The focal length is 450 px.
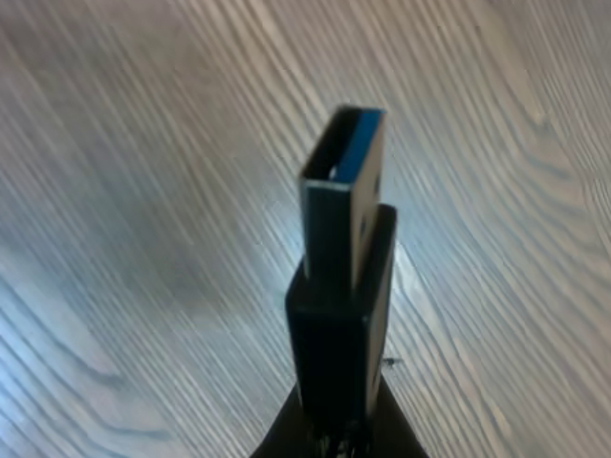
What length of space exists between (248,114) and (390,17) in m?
0.095

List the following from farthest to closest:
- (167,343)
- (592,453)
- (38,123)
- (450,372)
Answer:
(592,453), (450,372), (167,343), (38,123)

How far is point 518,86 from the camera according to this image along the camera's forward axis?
0.257 meters

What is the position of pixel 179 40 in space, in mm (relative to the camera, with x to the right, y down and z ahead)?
(-61, -93, 225)

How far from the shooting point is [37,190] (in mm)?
222

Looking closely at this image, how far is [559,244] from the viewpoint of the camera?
27.3 centimetres

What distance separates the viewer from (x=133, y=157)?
22.7 centimetres

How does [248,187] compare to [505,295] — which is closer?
[248,187]

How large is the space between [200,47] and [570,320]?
281mm

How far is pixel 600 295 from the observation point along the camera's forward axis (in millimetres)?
283

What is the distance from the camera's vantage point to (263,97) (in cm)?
23.4

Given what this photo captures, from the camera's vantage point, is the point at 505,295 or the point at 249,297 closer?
the point at 249,297

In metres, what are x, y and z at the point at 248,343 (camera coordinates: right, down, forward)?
(-0.031, 0.063, 0.246)

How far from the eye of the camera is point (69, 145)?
222mm

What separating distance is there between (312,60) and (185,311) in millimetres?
148

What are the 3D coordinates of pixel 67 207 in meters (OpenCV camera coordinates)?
(-0.113, -0.010, 0.225)

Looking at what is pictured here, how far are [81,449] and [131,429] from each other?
25 mm

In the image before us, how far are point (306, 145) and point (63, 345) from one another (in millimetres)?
158

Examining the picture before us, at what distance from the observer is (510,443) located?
282 millimetres

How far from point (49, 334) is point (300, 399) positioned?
20.1cm

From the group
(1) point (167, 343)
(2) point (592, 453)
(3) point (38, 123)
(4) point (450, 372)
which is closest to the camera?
(3) point (38, 123)

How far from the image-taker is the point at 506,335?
0.896ft
